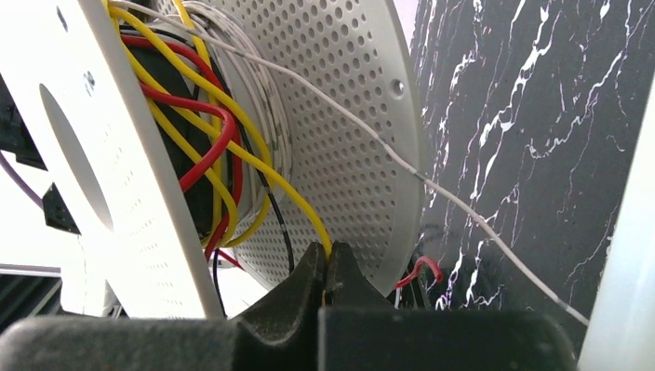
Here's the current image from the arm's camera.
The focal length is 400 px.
Say the depth of the point at <46, 351>. In cm, please. Roughly is fine. Tell me briefly.
Answer: Looks like 3 cm.
camera to the point at <46, 117> distance pls
In cm, please. Roughly is fine. Tell me briefly.
Answer: Its depth is about 20 cm.
i need the depth for the point at <597, 248>
In cm, please. Roughly is fine. Tell me briefly.
Answer: Close to 17 cm.
Who's farther from the camera here, the point at <586, 19> or the point at <295, 281>? Tell me briefly.
Answer: The point at <586, 19> is the farther one.
Need to know if the point at <343, 170> is further from the camera than the point at <239, 298>.
Answer: no
Measure how far the point at <343, 170> and the point at <586, 19> are from each other. In cm, please. Roughly is fine. Tell me briefly.
Answer: They're about 16 cm apart.
